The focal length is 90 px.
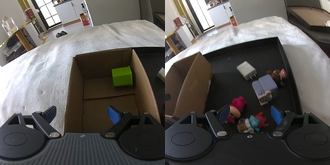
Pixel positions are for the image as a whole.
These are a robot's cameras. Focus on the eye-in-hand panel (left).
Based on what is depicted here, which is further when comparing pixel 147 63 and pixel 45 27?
pixel 45 27

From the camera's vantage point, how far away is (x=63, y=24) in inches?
90.36

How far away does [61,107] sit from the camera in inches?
10.24

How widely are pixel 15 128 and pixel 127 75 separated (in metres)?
0.218

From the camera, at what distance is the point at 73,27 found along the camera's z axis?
2040 millimetres

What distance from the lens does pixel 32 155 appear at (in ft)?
0.119

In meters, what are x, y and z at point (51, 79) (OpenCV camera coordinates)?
(-0.122, -0.011, 0.354)

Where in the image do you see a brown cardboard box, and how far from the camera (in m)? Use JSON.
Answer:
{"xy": [76, 78], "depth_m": 0.214}

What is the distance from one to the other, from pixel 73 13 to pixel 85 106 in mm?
2645

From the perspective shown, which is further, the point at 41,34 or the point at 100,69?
the point at 41,34

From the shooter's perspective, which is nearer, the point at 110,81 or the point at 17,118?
the point at 17,118

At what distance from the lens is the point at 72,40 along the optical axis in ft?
1.795

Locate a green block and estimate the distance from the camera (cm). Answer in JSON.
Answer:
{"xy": [121, 77], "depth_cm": 20.2}

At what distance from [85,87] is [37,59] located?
1.425ft

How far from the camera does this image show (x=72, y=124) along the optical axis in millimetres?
156

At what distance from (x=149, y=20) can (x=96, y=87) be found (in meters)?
1.569

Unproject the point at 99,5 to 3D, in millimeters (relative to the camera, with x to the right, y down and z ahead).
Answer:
(263, -1159, 1053)

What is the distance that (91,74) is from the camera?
26.2cm

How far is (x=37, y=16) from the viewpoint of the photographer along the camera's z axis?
7.419 ft
